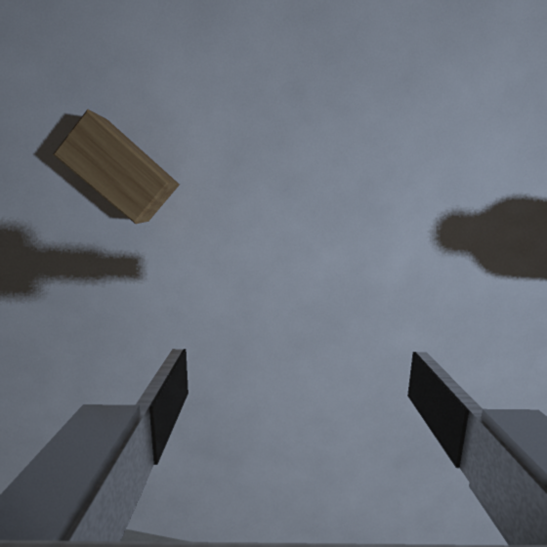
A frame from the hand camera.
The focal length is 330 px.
- What about the block, within 10 centimetres of the jaw tips? Reply YES or NO.
- NO
- What distance along the pointing axis separates the jaws from the spot at 430,79? Roughly is fine.
- 16 centimetres
- so is the spot at 117,306 left of the tool tip or what
Reply YES or NO.
- YES
